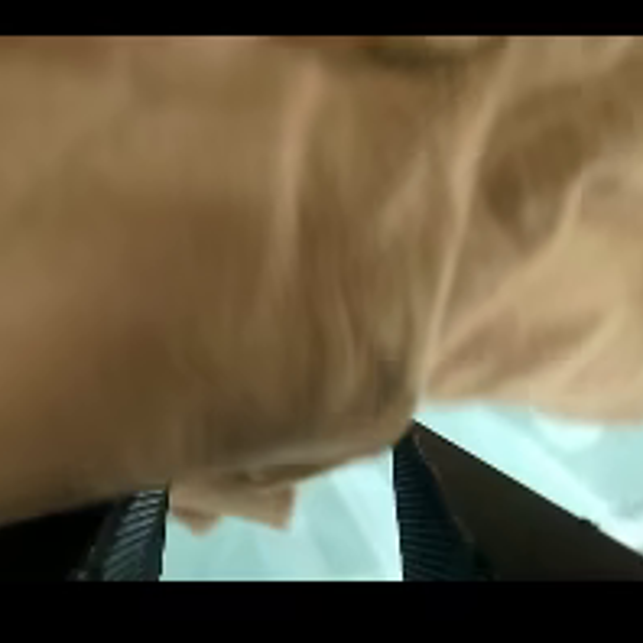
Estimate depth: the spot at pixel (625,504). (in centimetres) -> 40.3
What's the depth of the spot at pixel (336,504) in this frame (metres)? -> 0.259
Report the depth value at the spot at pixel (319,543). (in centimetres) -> 27.1
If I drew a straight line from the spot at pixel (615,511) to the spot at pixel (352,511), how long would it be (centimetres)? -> 19.7
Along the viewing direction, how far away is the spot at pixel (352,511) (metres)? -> 0.267
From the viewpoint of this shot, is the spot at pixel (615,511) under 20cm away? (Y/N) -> N
